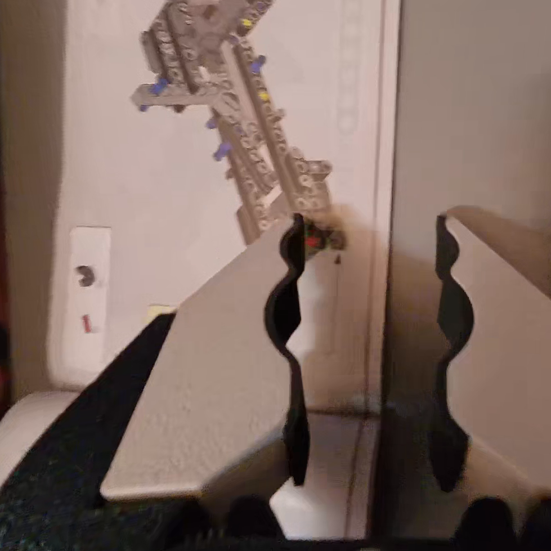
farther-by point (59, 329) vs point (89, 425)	11.5 centimeters.
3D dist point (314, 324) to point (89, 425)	9.2 centimeters.
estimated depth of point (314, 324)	16.0 centimeters.
